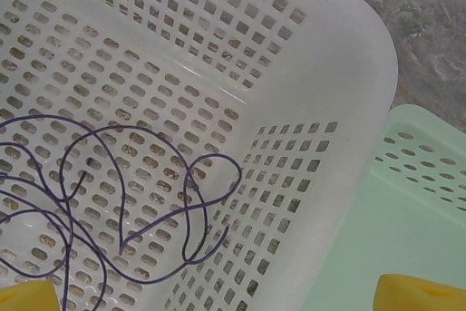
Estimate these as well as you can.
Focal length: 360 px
Operator check: the pale green basket at (423, 216) left or right of TCP?
(a) right (b) left
a
Fingertips: closer than 0.11 metres to the white basket at (228, 46)?
(a) Yes (b) No
b
How far in the gripper's pointing direction does the pale green basket at (423, 216) lie beyond the fingertips?
(a) 0.152 metres (b) 0.268 metres (c) 0.049 metres (d) 0.087 metres
a
